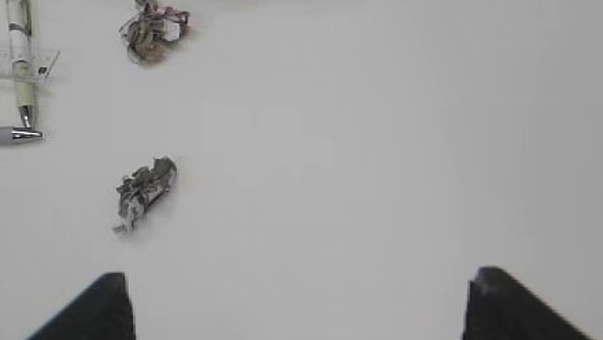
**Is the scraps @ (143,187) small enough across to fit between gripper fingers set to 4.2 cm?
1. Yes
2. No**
1.

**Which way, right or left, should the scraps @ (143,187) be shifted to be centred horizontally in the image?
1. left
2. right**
2.

